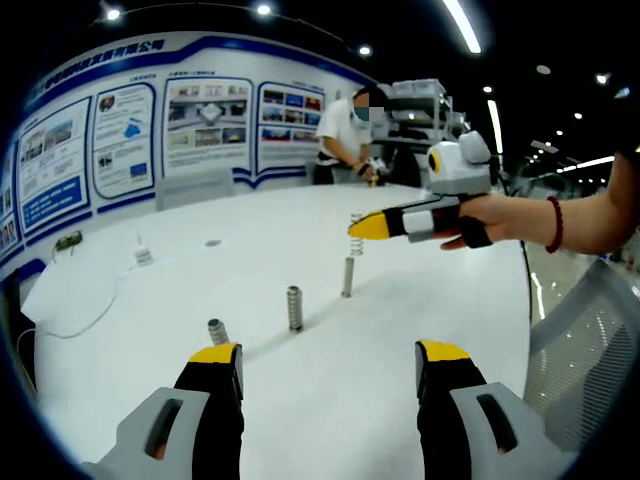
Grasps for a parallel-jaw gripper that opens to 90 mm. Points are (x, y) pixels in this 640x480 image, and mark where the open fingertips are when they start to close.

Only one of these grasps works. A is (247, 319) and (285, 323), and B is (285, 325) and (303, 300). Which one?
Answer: B

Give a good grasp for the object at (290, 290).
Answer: [[278, 313], [312, 311]]

